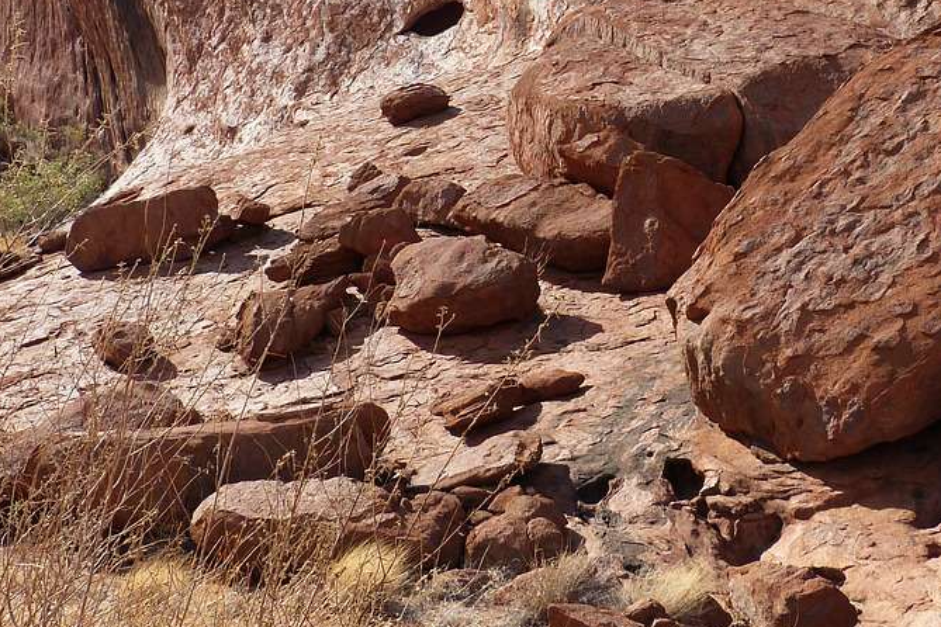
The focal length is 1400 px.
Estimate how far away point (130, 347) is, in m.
5.76
